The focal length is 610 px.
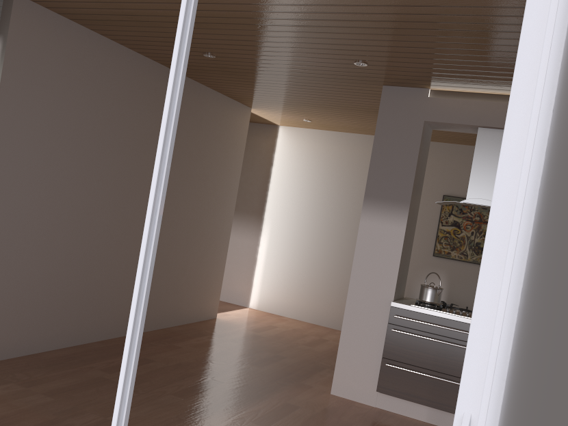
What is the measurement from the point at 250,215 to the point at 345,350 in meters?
4.03

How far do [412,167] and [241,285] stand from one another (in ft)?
14.6

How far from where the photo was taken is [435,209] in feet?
25.9

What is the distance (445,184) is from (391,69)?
3.52 metres

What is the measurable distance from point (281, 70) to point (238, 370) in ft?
8.88

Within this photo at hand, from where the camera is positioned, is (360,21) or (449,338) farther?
(449,338)

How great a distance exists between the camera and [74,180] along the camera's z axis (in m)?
5.05

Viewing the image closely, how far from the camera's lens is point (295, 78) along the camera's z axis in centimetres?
551

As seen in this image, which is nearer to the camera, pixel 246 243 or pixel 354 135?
pixel 354 135

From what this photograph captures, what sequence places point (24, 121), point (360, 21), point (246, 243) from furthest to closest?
1. point (246, 243)
2. point (24, 121)
3. point (360, 21)

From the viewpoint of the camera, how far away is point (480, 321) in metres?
1.59

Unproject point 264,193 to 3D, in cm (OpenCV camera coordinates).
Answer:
(-29, -29, 888)

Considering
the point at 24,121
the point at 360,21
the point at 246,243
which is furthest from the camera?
the point at 246,243

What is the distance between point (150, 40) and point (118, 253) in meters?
2.00

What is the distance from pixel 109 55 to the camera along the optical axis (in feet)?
17.0

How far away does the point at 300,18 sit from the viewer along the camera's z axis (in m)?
3.78

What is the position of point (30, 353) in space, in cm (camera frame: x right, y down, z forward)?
(-206, 115, 489)

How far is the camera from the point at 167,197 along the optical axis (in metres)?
6.31

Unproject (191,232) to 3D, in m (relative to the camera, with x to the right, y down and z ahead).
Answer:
(-1.05, 0.22, 6.83)

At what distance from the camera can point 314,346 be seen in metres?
7.03

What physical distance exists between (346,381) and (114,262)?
239 centimetres

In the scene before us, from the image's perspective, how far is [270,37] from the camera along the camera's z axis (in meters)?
4.31

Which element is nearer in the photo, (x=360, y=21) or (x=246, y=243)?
(x=360, y=21)
